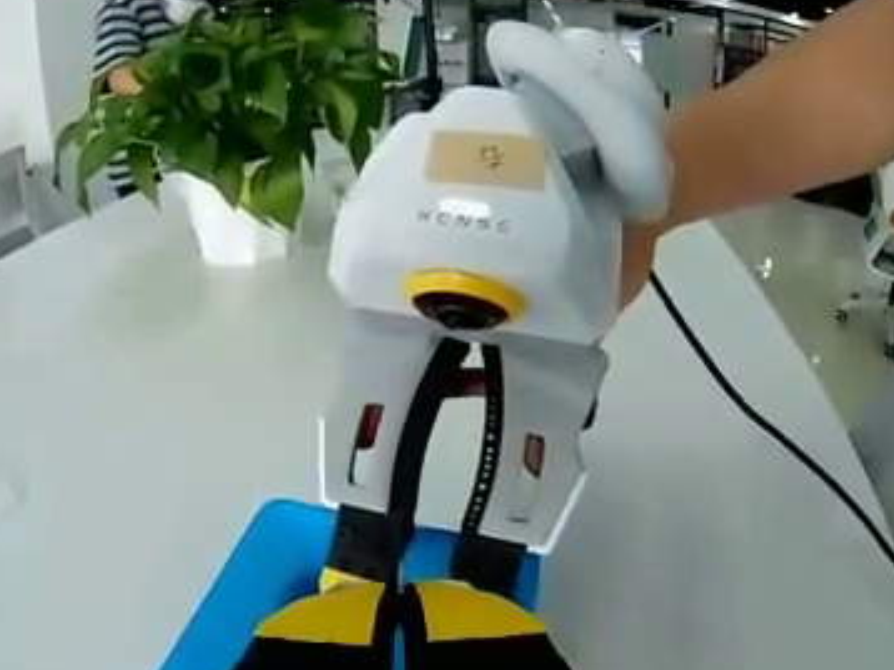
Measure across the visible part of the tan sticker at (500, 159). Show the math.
Real span ≈ 2.5 cm
Edge pixels: (428, 155), (546, 162)
Apparent span = √((546 − 428)² + (162 − 155)²) = 118 px
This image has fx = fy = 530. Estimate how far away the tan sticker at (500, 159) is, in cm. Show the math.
Depth = focal length × real span / apparent span = 530 × 2.5 / 118 = 11.2 cm
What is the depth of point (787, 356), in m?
0.39
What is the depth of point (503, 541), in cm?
15.0
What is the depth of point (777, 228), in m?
3.15
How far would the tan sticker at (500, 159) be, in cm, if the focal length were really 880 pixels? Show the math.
Depth = focal length × real span / apparent span = 880 × 2.5 / 118 = 18.6 cm
